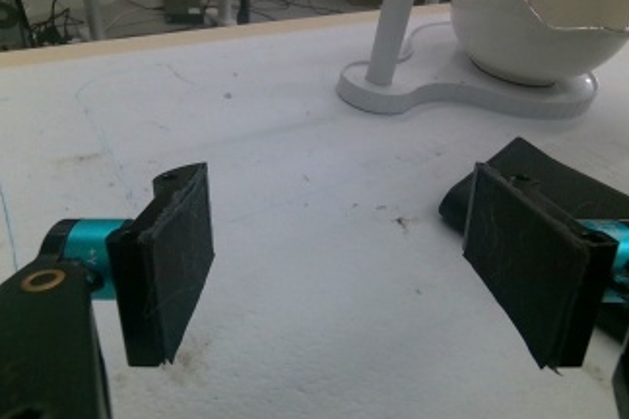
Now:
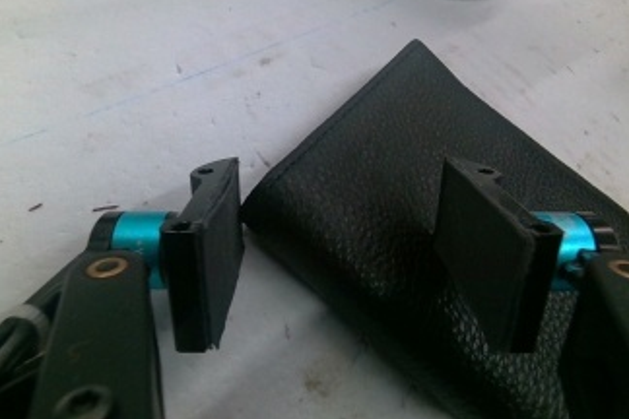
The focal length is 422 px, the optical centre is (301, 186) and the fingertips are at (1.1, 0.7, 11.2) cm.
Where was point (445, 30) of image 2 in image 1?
[544, 135]
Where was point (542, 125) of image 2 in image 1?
[624, 184]
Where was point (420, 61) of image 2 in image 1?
[526, 148]
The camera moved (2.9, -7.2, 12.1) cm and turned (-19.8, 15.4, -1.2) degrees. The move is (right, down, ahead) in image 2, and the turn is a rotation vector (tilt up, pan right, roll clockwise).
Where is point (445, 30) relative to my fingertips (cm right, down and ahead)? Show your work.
Same point in image 1: (544, 135)
Lens distortion: small
With the camera's turn undone = (544, 135) rotated by (19.8, -15.4, 1.2) degrees = (428, -7)
Shift in y = -7 − 30 = -37 px
Pixels from centre = -7 − 186 = -193 px
Depth = (focal length × move down − pixels from centre × move ahead) ÷ shift = (422 × (-7.2) − (-193) × 12.1) ÷ (-37) = (-3038.4 − (-2335.3)) ÷ (-37) = -703.1 ÷ (-37) = 19.0 cm
Right of the camera = (x − centre x) × depth ÷ focal length = (445 − 301) × 19.0 ÷ 422 = 6.5 cm
Down from the camera = (y − centre y) × depth ÷ focal length = (30 − 186) × 19.0 ÷ 422 = -7.0 cm
From the fingertips = (right, down, depth) − fingertips = (6.5, -7.0, 19.0) − (1.1, 0.7, 11.2) = (5.4, -7.7, 7.8) cm
If I closed now, would that point be between the fingertips? no
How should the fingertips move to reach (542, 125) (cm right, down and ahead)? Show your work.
Same point in image 1: (624, 184)
Lens distortion: small
With the camera's turn undone = (624, 184) rotated by (19.8, -15.4, 1.2) degrees = (485, 48)
Shift in y = 48 − 125 = -77 px
Pixels from centre = 48 − 186 = -138 px
Depth = (focal length × move down − pixels from centre × move ahead) ÷ shift = (422 × (-7.2) − (-138) × 12.1) ÷ (-77) = (-3038.4 − (-1669.8)) ÷ (-77) = -1368.6 ÷ (-77) = 17.8 cm
Right of the camera = (x − centre x) × depth ÷ focal length = (542 − 301) × 17.8 ÷ 422 = 10.2 cm
Down from the camera = (y − centre y) × depth ÷ focal length = (125 − 186) × 17.8 ÷ 422 = -2.6 cm
From the fingertips = (right, down, depth) − fingertips = (10.2, -2.6, 17.8) − (1.1, 0.7, 11.2) = (9.1, -3.3, 6.6) cm
If I closed now, would that point be between the fingertips? no
